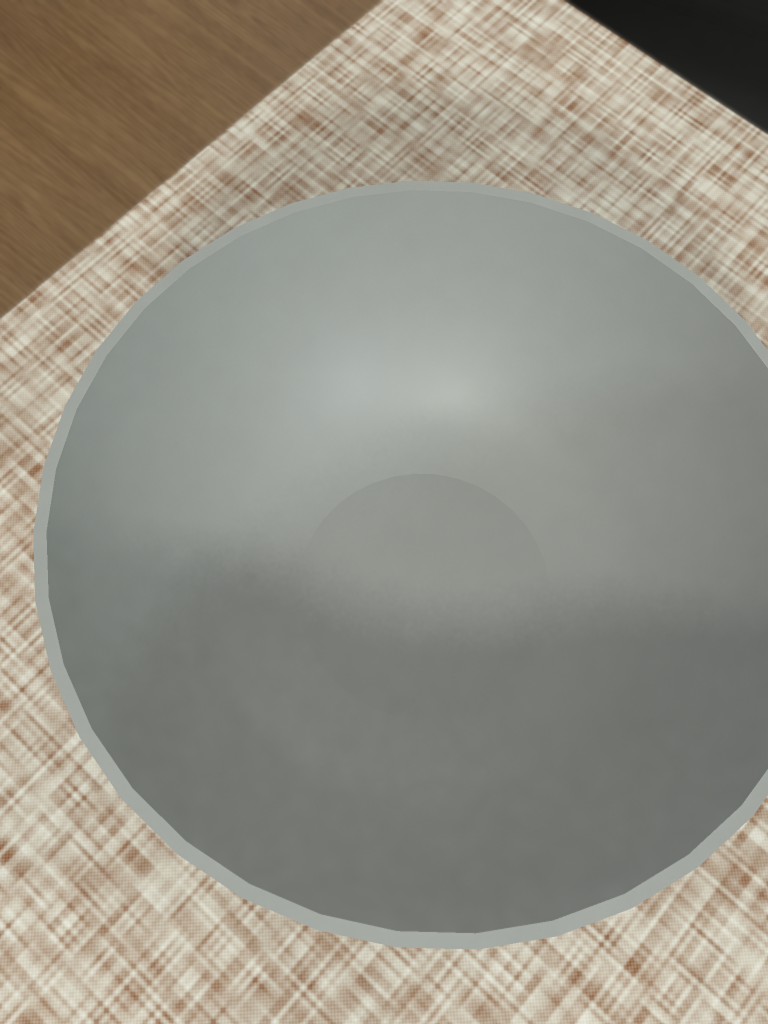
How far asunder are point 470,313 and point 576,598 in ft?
0.293

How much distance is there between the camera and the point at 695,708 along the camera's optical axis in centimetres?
24.9

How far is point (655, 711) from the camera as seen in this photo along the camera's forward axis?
25.8 centimetres

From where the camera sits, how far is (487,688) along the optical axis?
0.282m

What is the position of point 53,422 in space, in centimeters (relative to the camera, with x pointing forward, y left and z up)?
(31.3, 10.5, 2.9)

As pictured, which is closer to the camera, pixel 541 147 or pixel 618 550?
pixel 618 550

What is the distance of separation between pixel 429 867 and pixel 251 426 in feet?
0.434

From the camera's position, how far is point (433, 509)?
0.987ft

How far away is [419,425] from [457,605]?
5.8cm

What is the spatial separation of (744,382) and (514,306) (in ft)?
0.227

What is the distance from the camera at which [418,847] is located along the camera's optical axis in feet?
0.799

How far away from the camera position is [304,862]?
226 mm

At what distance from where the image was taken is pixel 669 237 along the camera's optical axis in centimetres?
34.1

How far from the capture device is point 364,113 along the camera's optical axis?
1.173ft

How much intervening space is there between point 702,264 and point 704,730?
0.562 feet

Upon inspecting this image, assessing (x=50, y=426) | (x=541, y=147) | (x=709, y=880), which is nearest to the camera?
(x=709, y=880)

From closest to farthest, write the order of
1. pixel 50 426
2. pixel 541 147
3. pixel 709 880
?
pixel 709 880 < pixel 50 426 < pixel 541 147

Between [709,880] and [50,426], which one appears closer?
[709,880]

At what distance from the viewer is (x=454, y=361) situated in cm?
29.8

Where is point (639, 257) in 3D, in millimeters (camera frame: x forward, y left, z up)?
(256, -66, 66)

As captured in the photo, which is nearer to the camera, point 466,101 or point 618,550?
point 618,550

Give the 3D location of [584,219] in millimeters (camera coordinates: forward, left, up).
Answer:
(256, -52, 76)

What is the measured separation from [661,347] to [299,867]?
164 millimetres
